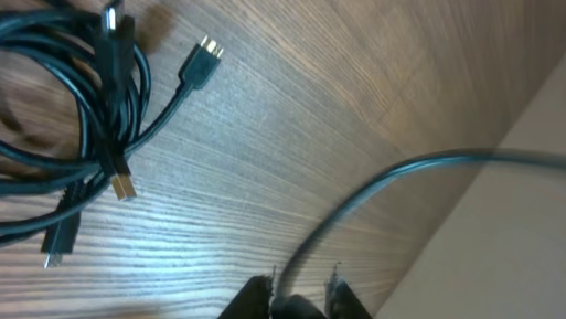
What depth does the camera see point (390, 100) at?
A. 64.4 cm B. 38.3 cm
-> B. 38.3 cm
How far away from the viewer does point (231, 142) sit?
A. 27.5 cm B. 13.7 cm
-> A. 27.5 cm
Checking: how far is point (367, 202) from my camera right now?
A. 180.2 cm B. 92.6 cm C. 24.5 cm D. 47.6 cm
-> D. 47.6 cm
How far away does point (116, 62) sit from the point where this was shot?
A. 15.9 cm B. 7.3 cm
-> A. 15.9 cm
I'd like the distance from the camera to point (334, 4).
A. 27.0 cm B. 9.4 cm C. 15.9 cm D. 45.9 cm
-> A. 27.0 cm
